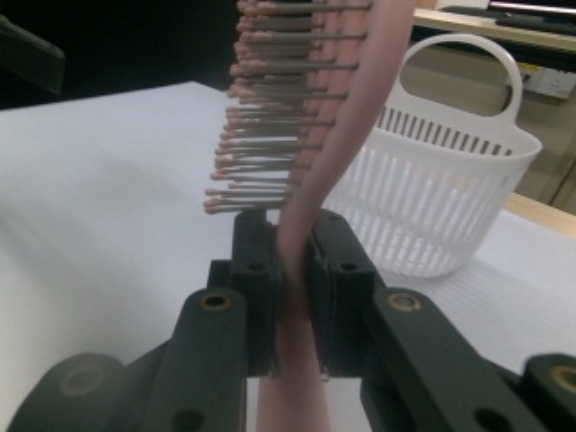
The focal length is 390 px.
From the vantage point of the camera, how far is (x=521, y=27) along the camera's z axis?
1.376 metres

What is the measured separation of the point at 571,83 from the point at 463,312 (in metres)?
1.224

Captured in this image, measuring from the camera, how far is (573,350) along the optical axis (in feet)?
0.771

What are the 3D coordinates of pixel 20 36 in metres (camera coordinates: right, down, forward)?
(-0.146, -0.098, 0.200)

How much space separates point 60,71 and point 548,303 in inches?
13.12

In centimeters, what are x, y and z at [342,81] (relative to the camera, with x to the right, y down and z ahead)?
(1.0, -2.5, 7.4)

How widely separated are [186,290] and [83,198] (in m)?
0.135

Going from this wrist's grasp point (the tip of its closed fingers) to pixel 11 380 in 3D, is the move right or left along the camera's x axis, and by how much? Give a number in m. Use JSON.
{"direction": "left", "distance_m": 0.125}

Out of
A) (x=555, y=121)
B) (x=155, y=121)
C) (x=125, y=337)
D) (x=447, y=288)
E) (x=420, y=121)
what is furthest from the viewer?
(x=555, y=121)

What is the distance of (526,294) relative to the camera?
27.1 centimetres

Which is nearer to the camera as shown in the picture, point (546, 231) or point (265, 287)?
point (265, 287)

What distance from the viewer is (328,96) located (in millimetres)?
75

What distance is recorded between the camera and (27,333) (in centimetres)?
18.9

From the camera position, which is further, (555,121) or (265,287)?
(555,121)

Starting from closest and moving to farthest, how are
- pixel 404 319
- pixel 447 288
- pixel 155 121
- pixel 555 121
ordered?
1. pixel 404 319
2. pixel 447 288
3. pixel 155 121
4. pixel 555 121

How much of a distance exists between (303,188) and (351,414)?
0.140 meters

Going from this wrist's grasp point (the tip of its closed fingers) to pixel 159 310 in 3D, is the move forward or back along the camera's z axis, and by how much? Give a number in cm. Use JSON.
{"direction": "forward", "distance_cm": 10.2}

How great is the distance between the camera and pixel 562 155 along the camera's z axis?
126.6cm

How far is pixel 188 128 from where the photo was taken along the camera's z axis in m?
0.447

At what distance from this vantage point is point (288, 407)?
0.084 metres

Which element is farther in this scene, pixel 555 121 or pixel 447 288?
pixel 555 121

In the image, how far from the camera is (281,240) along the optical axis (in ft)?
0.289

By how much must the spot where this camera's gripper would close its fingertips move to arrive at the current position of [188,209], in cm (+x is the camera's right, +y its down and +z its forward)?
(-7.8, -1.1, 19.1)

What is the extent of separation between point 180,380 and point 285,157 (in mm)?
50

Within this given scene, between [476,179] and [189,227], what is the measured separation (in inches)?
7.37

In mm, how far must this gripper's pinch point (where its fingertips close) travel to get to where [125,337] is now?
131

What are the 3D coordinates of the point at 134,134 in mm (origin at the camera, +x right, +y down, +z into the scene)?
(-170, -90, 417)
